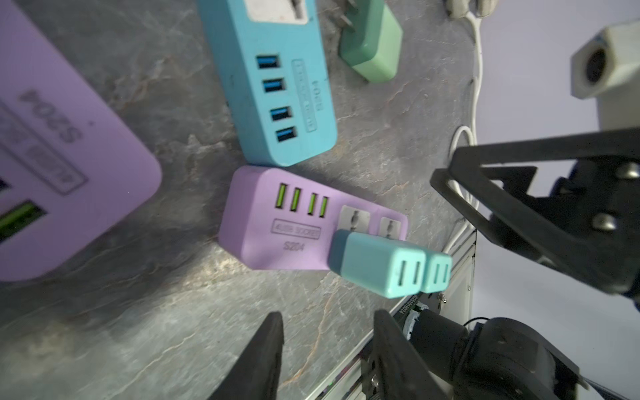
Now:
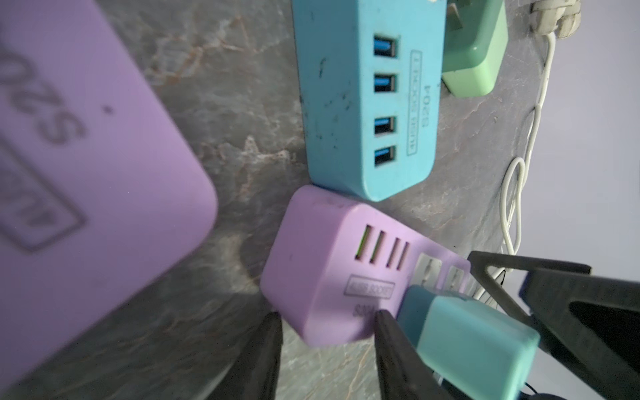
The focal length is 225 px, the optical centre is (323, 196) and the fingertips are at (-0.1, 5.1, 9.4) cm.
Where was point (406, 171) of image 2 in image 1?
[310, 143]
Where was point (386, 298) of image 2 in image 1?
[315, 239]
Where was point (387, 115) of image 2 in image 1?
[281, 106]
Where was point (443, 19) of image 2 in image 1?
[318, 33]
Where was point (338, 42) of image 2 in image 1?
[235, 64]
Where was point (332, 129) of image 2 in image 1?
[246, 121]
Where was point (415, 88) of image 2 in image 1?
[303, 84]
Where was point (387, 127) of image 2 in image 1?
[286, 114]
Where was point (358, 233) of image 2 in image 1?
[274, 188]
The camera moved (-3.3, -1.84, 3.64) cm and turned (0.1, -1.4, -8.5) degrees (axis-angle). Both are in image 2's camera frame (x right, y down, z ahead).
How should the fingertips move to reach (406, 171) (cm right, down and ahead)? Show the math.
In image 1: (310, 143)
Lens distortion: small
Without the rotation = (310, 143) rotated by (-0.1, 1.4, 8.5) degrees = (323, 143)
Shift in x = 323 - 406 = -83 px
Pixels from centre = 323 - 323 = 0 px
Depth = (focal length × move right - pixels from centre × move ahead) / shift = (225 × (-3.3) - 0 × 3.64) / (-83) = (-742.5 - 0) / (-83) = -742.5 / (-83) = 8.9 cm
Right of the camera = (x - centre x) × depth / focal length = (406 - 323) × 8.9 / 225 = 3.3 cm
Down from the camera = (y - centre y) × depth / focal length = (171 - 196) × 8.9 / 225 = -1.0 cm
From the fingertips = (right, down, depth) - fingertips = (3.3, -1.0, 8.9) - (-0.1, 5.1, 9.4) = (3.4, -6.1, -0.5) cm
Between the fingers? no
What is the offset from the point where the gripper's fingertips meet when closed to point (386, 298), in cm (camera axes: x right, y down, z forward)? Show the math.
In image 1: (315, 239)
Lens distortion: small
Without the rotation = (315, 239) rotated by (-0.1, 1.4, 8.5) degrees = (314, 238)
Shift in x = 314 - 386 = -72 px
Pixels from centre = 314 - 323 = -9 px
Depth = (focal length × move right - pixels from centre × move ahead) / shift = (225 × (-3.3) - (-9) × 3.64) / (-72) = (-742.5 - (-32.76)) / (-72) = -709.74 / (-72) = 9.9 cm
Right of the camera ≈ 2.8 cm
Down from the camera ≈ 4.2 cm
From the fingertips = (right, down, depth) - fingertips = (2.8, 4.2, 9.9) - (-0.1, 5.1, 9.4) = (2.9, -0.9, 0.5) cm
Between the fingers? maybe
